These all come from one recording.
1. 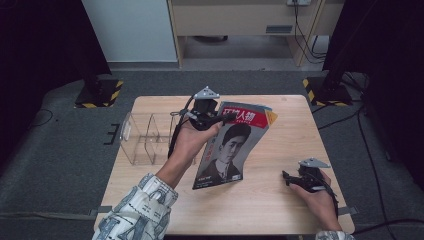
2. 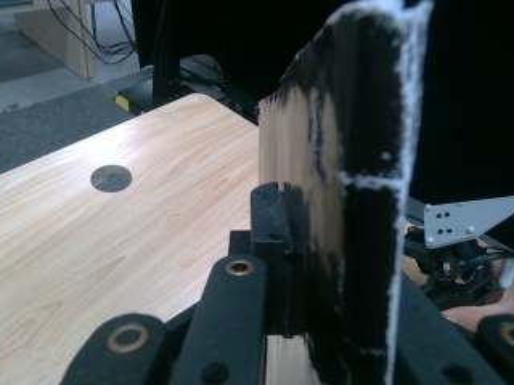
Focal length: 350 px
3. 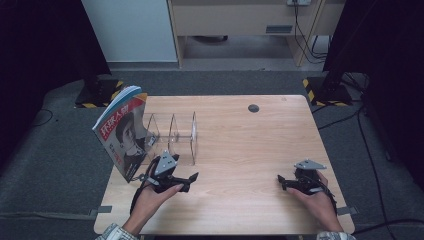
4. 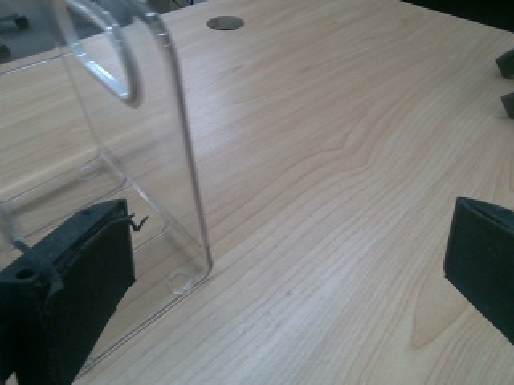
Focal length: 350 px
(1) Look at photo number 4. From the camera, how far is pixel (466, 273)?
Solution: 84 millimeters
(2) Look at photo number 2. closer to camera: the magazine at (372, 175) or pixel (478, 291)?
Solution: the magazine at (372, 175)
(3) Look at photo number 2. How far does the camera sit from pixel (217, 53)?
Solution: 1629 millimeters
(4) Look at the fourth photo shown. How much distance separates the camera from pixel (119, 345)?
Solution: 178 millimeters
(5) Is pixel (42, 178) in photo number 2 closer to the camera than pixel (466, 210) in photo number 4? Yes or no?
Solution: no
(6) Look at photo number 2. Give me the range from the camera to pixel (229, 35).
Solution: 1516 millimeters
